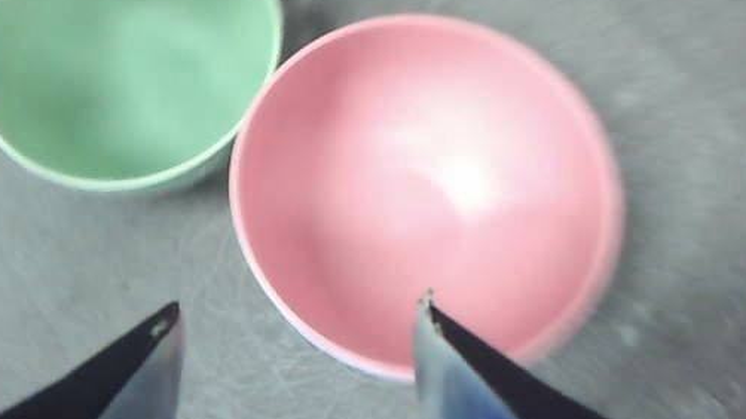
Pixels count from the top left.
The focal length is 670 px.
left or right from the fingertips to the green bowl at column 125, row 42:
left
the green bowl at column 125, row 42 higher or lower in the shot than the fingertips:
higher
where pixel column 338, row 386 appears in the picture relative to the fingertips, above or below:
below
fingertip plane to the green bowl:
11.4 in
